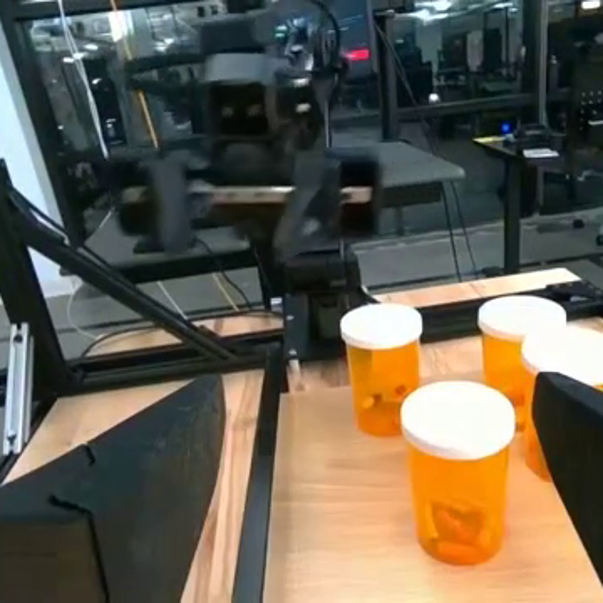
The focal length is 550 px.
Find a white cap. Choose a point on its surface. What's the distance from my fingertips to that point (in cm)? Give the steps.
Where the fingertips would meet: at (388, 394), depth: about 10.9 cm
White cap: at (456, 416), depth: about 22.1 cm
Forward = object depth - fingertip depth = 22.1 - 10.9 = 11.2 cm
Right of the fingertips: about 3.8 cm
Down from the fingertips: about 2.8 cm
Straight-line distance = sqrt(forward^2 + right^2 + down^2) = sqrt(11.2^2 + 3.8^2 + 2.8^2) = 12.2 cm
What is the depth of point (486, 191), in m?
3.57
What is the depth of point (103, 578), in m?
0.06
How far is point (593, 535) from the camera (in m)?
0.09
